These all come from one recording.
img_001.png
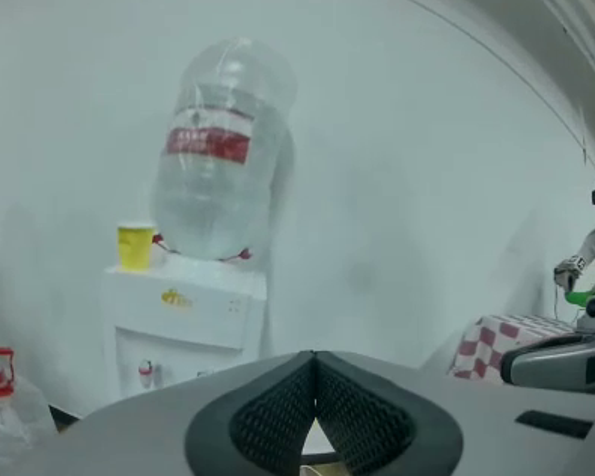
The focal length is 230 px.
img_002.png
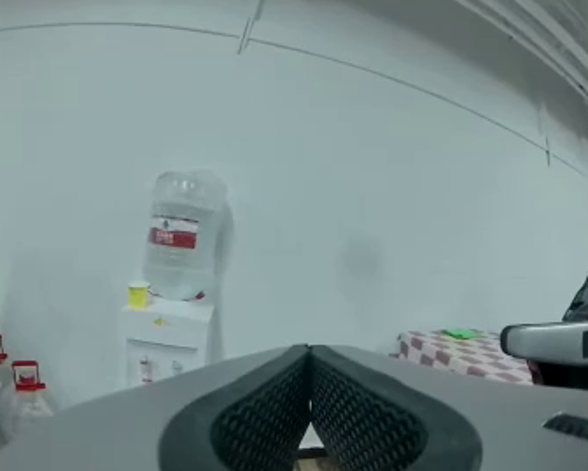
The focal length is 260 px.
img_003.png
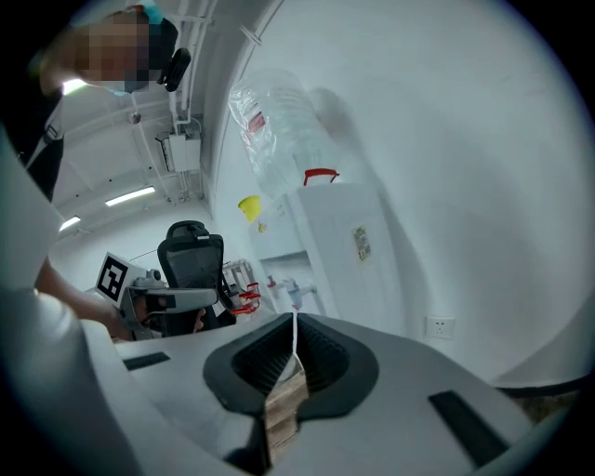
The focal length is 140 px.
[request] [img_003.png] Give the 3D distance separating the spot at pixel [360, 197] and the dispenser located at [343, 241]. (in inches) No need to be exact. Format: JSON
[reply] {"result_in": 5}
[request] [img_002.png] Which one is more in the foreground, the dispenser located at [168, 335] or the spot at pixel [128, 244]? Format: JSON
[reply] {"result": "dispenser located at [168, 335]"}
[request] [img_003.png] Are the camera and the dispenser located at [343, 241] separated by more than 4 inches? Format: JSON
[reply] {"result": true}
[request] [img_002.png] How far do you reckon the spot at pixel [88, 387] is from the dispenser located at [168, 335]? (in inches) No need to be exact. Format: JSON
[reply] {"result_in": 28}
